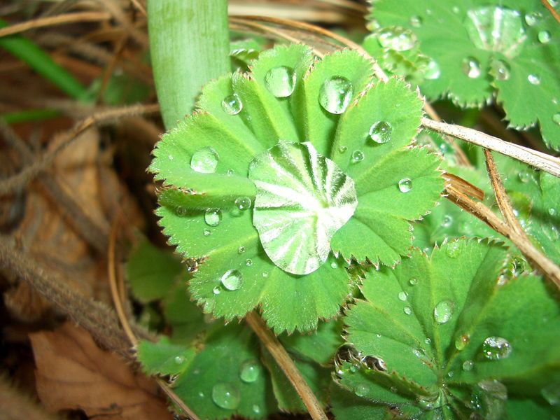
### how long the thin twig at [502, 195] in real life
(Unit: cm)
1.6 centimeters

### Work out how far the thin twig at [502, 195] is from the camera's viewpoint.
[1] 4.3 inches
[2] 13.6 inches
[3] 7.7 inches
[1]

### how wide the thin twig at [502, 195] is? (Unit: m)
0.002 meters

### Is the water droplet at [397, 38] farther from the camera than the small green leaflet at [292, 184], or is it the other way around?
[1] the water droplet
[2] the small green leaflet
[1]

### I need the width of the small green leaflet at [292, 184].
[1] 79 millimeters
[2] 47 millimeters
[2]

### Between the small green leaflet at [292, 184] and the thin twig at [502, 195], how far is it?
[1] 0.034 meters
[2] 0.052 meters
[1]

